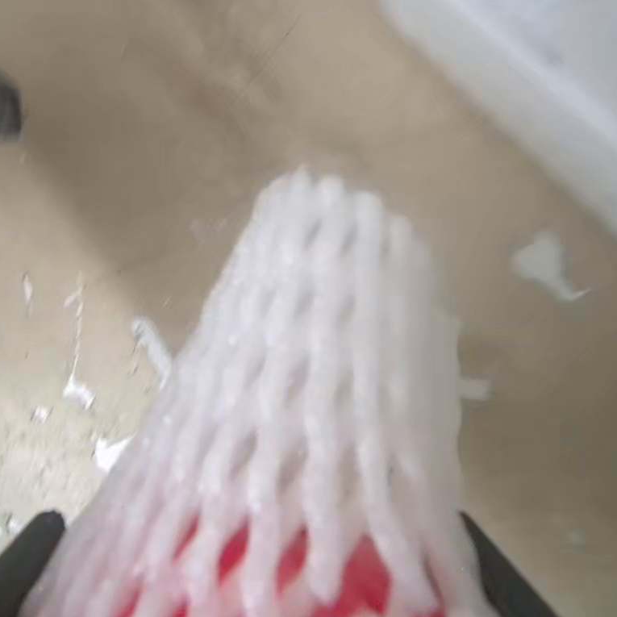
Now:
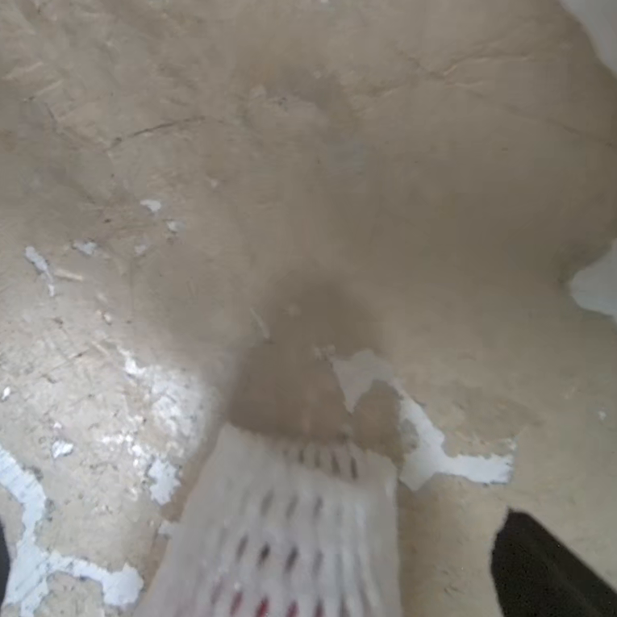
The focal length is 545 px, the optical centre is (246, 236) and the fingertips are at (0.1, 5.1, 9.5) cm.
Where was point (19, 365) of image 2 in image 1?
[176, 287]
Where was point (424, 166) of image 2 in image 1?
[409, 184]
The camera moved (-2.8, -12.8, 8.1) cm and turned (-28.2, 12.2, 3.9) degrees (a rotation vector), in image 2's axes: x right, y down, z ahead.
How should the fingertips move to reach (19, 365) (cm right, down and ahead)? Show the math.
Match in image 1: (176, 287)
Lens distortion: small
Without the rotation = (176, 287) rotated by (28.2, -12.2, -3.9) degrees = (34, 10)
Disparity in y = 10 - 365 = -355 px
Pixels from centre = 10 - 236 = -226 px
Depth = (focal length * move down - pixels from centre * move ahead) / disparity = (545 * (-12.8) - (-226) * 8.1) / (-355) = (-6976 - (-1830.6)) / (-355) = -5145.4 / (-355) = 14.5 cm
Right of the camera ≈ -6.0 cm
Down from the camera ≈ 3.2 cm
Offset = (right, down, depth) - fingertips = (-6.0, 3.2, 14.5) - (0.1, 5.1, 9.5) = (-6.1, -1.9, 5.0) cm
Between the fingers? no
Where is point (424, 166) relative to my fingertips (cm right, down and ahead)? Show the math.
Match in image 1: (409, 184)
Lens distortion: small
Without the rotation = (409, 184) rotated by (28.2, -12.2, -3.9) degrees = (291, -127)
Disparity in y = -127 - 166 = -293 px
Pixels from centre = -127 - 236 = -363 px
Depth = (focal length * move down - pixels from centre * move ahead) / disparity = (545 * (-12.8) - (-363) * 8.1) / (-293) = (-6976 - (-2940.3)) / (-293) = -4035.7 / (-293) = 13.8 cm
Right of the camera ≈ 4.5 cm
Down from the camera ≈ -1.6 cm
Offset = (right, down, depth) - fingertips = (4.5, -1.6, 13.8) - (0.1, 5.1, 9.5) = (4.4, -6.7, 4.3) cm
Between the fingers? no
